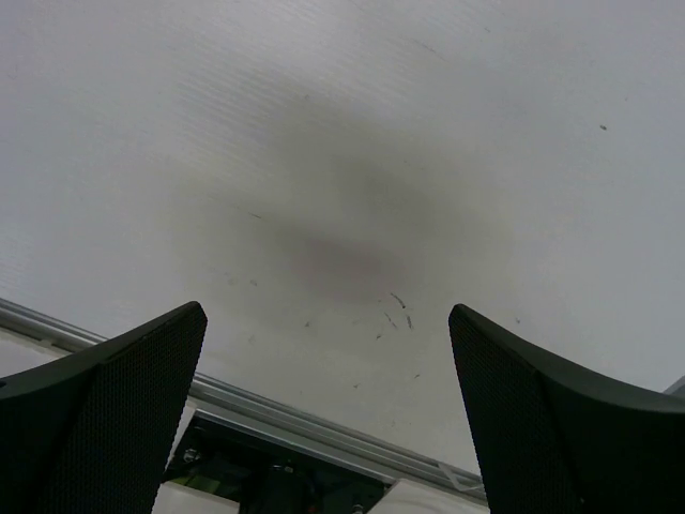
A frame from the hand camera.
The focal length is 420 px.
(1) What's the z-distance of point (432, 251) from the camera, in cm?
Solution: 28 cm
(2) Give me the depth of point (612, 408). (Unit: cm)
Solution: 6 cm
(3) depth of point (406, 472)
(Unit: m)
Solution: 0.41 m
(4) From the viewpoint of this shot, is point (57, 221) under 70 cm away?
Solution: Yes
